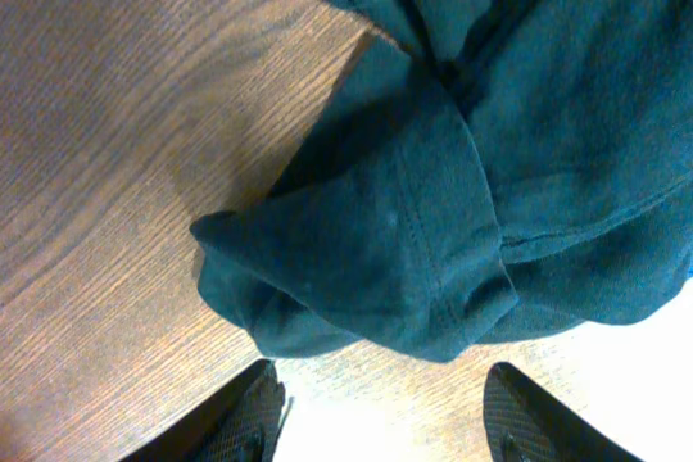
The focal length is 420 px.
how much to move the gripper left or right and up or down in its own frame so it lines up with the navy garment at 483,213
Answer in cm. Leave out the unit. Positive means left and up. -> [-3.0, 2.4]
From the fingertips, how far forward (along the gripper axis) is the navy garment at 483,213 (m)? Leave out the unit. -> 0.043
